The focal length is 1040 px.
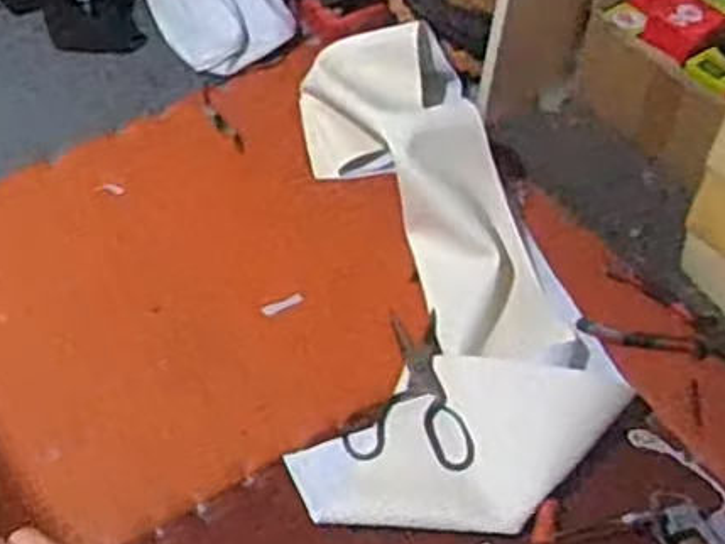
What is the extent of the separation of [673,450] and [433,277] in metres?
0.30

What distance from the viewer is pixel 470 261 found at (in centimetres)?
111.4

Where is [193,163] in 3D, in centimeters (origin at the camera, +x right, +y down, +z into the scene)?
(-20.4, -12.9, 126.0)

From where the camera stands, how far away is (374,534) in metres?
0.97

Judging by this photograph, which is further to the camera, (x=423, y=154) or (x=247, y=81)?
(x=247, y=81)

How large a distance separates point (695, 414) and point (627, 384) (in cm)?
7.5

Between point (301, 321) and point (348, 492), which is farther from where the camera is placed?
point (301, 321)

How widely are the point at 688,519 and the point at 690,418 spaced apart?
0.432ft

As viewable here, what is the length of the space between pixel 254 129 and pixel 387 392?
1.336ft

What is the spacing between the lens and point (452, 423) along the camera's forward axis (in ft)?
3.39

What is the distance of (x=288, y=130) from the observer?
129.8 centimetres

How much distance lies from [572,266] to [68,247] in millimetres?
558

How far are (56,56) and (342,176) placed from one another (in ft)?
1.44

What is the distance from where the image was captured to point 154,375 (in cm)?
105.9

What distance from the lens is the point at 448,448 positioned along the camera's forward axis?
1018mm

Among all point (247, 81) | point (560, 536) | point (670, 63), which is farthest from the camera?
point (247, 81)

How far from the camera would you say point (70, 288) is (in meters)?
1.11

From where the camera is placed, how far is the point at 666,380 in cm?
107.9

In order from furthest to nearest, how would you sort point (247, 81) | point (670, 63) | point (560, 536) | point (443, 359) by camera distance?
1. point (247, 81)
2. point (670, 63)
3. point (443, 359)
4. point (560, 536)

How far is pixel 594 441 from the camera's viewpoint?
1.00 metres

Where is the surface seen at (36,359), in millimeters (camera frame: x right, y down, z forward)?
(-330, 89, 1039)

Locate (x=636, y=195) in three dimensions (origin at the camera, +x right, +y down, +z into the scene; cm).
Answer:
(33.0, -9.1, 128.0)

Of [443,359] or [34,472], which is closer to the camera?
[34,472]
